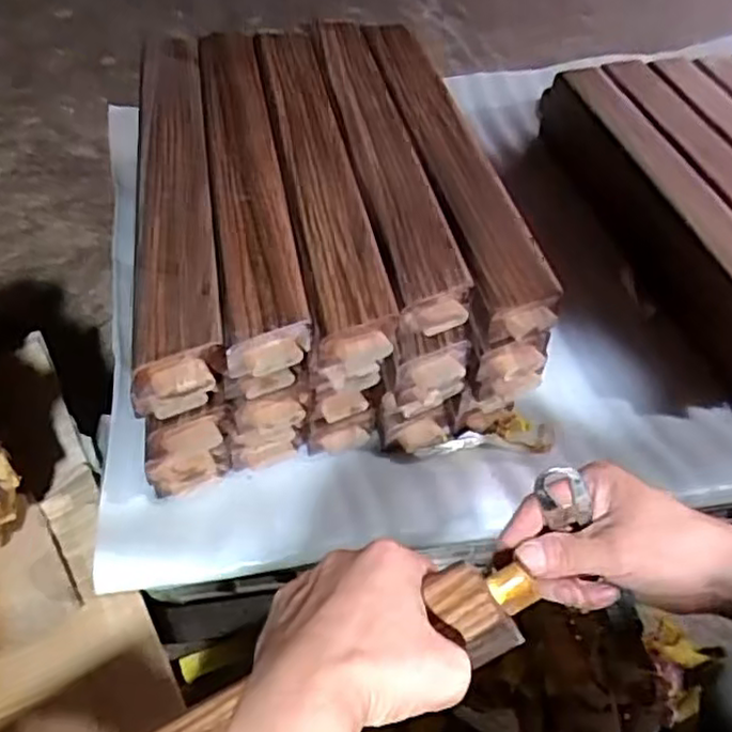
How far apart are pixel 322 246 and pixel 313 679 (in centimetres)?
50.9

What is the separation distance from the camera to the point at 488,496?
75.0 centimetres

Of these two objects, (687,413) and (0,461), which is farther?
(687,413)

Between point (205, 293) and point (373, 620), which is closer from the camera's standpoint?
point (373, 620)

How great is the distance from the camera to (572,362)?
89.7 centimetres

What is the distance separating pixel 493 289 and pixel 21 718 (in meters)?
0.56

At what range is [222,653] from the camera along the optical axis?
2.657ft

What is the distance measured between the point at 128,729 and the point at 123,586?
0.12m

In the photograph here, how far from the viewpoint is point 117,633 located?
0.65 metres

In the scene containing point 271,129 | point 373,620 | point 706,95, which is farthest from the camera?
point 706,95

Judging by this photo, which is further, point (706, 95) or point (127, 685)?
point (706, 95)

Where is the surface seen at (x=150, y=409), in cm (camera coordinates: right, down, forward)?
(-19.6, 4.0, 65.4)

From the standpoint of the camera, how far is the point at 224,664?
2.634 feet

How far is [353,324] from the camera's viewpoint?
2.162 feet

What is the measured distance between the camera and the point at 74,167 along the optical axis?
1558mm

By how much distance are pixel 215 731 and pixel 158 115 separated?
2.433 feet

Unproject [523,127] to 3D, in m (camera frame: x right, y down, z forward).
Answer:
(0.297, -0.452, 1.415)

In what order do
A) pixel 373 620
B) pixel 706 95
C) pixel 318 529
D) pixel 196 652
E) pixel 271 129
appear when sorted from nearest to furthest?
pixel 373 620 < pixel 318 529 < pixel 196 652 < pixel 271 129 < pixel 706 95

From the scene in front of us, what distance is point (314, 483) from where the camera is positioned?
2.453 ft

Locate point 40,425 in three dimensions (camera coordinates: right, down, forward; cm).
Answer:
(-35.6, 6.5, 78.2)

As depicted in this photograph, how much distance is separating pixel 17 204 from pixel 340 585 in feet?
4.34

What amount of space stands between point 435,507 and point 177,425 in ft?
0.88

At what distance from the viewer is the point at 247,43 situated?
1072mm
